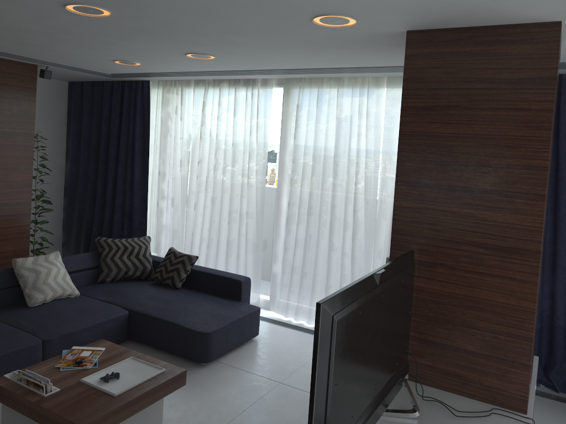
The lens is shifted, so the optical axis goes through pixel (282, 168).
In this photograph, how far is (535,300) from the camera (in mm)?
2536

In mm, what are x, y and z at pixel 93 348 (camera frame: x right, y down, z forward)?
(-1305, 1240, 3357)

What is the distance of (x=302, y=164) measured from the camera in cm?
515

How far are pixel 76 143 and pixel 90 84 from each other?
85 centimetres

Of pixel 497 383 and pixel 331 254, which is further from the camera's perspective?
pixel 331 254

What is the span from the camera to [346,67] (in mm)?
4223

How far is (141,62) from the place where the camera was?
15.5ft

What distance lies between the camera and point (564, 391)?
388 cm

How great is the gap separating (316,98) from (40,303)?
3206mm

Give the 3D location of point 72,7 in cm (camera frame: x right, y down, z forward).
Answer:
(-122, -94, 283)

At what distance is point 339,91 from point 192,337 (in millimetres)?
2652

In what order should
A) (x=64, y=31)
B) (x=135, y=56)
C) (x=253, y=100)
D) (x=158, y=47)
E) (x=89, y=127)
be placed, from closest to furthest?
1. (x=64, y=31)
2. (x=158, y=47)
3. (x=135, y=56)
4. (x=253, y=100)
5. (x=89, y=127)

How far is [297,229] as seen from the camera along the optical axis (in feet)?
16.8

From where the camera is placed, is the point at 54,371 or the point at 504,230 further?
the point at 54,371

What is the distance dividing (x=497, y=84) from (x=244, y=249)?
11.8 ft

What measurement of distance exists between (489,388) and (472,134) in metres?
1.38

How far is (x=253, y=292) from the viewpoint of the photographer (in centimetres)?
547

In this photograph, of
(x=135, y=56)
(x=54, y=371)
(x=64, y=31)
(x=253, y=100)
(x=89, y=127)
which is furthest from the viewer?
(x=89, y=127)

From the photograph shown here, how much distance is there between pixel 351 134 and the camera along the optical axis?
481 cm

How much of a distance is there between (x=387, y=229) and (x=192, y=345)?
207 cm

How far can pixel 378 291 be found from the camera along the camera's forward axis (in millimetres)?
2140

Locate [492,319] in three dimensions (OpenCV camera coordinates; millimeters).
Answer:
(1133, 819, 2636)

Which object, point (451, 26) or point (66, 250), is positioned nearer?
point (451, 26)
